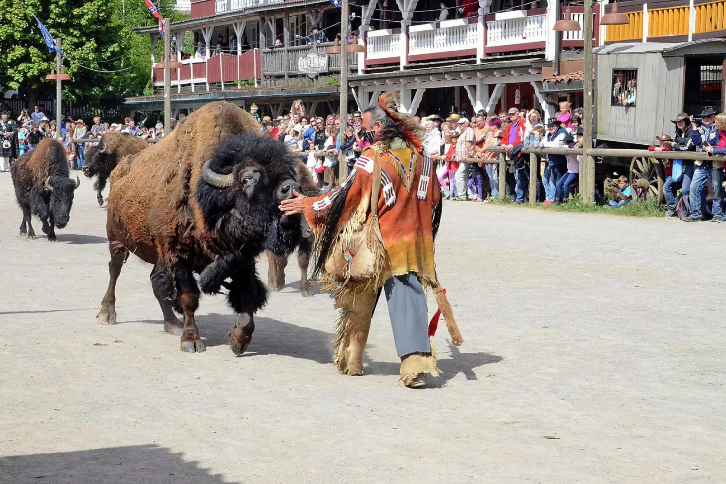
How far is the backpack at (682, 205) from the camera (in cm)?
1612.5
